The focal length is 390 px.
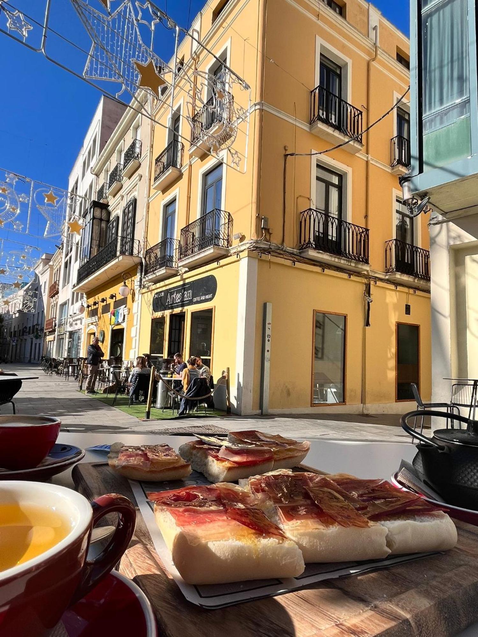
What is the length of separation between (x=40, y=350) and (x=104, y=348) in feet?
102

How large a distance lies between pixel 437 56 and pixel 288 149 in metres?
4.59

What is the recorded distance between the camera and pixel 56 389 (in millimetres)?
12805

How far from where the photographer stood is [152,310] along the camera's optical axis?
43.9ft

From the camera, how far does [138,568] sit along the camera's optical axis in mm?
529

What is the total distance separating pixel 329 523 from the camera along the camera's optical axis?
618 millimetres

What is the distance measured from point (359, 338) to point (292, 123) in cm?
577

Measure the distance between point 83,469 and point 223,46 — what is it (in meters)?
12.2

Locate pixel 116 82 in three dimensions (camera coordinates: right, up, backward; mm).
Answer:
(-1486, 2866, -4754)

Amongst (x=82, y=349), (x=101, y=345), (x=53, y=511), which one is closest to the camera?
(x=53, y=511)

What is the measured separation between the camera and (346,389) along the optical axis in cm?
1012

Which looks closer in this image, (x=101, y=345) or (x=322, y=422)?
(x=322, y=422)

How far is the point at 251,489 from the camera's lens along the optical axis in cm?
75

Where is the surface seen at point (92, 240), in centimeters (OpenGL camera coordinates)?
(-715, 381, -1917)

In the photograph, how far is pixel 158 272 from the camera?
12.1 metres

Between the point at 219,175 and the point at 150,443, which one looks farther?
the point at 219,175

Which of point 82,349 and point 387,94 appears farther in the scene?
point 82,349

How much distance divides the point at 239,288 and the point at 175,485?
8.15 m

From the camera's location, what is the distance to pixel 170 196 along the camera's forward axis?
1288 centimetres

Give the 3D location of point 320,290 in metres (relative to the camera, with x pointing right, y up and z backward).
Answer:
(2.04, 0.71, -9.86)

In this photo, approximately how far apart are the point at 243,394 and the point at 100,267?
1116 cm

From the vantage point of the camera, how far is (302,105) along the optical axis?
9992 millimetres

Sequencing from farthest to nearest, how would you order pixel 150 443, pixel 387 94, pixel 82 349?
pixel 82 349 → pixel 387 94 → pixel 150 443
